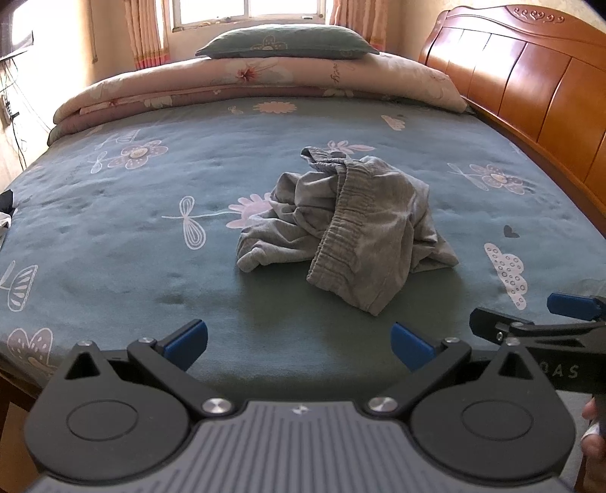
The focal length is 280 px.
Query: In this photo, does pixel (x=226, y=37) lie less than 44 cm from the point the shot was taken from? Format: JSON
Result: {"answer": false}
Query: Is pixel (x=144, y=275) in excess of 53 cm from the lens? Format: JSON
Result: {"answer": false}
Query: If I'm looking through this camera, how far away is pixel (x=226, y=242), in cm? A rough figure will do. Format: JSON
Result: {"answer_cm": 39}
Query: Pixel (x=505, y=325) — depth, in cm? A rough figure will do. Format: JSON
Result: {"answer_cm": 12}
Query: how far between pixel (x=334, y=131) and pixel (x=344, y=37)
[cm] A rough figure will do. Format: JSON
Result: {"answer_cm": 55}
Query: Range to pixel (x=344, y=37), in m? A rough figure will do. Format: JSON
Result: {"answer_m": 0.85}
